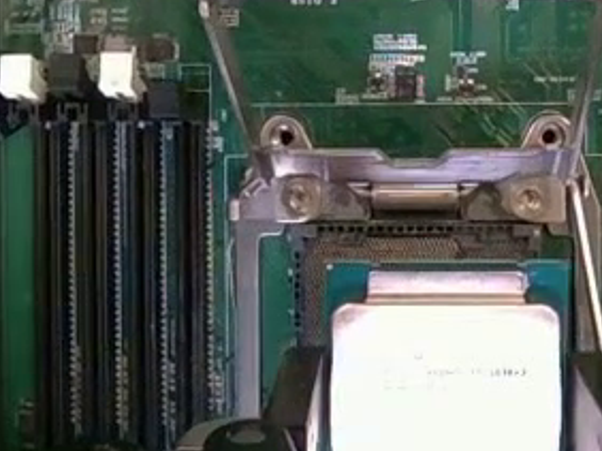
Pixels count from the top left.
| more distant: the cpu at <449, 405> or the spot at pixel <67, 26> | the spot at pixel <67, 26> |
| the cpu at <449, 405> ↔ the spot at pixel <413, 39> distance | 75mm |
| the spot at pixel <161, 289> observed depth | 185mm |
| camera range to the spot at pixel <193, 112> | 175mm |
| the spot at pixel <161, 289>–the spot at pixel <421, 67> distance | 73mm |
